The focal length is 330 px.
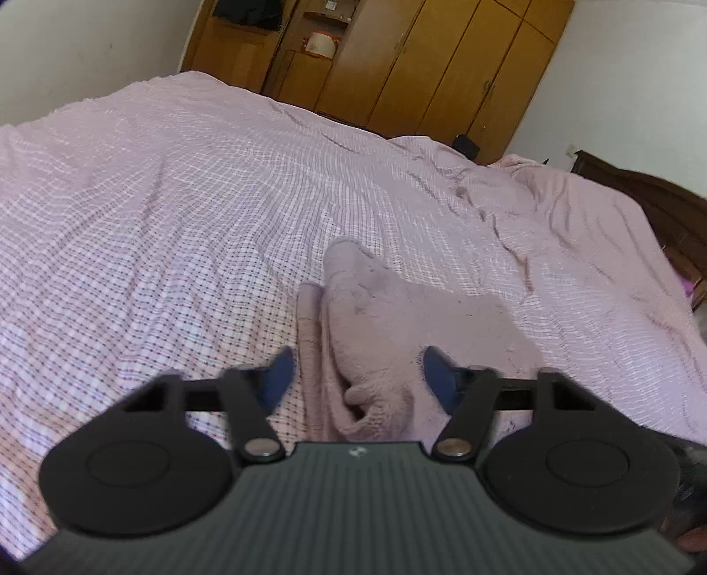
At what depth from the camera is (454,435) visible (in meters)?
0.064

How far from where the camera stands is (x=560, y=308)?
560mm

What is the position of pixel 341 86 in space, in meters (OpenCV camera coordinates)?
(-0.149, -1.537, 2.384)

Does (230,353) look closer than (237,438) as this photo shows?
No

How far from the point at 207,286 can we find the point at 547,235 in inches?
43.29

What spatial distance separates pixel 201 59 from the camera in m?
2.574

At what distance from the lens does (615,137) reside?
156.4cm

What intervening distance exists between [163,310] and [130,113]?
581 millimetres

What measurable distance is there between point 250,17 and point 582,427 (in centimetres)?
338.5

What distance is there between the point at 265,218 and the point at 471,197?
81.8cm

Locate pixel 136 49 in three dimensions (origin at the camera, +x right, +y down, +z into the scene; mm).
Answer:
(-1778, -1774, 1662)

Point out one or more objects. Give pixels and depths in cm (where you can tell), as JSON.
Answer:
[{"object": "small pinkish-mauve garment", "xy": [389, 319]}, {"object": "dark headboard", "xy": [663, 208]}, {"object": "checked bed sheet", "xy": [177, 199], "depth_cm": 33.6}]

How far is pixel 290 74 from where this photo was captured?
2440 mm

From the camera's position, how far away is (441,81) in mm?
2410

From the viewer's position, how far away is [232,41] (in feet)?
8.181

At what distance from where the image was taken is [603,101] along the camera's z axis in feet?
5.459

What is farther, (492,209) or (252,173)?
(492,209)

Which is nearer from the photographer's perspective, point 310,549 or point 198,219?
point 310,549
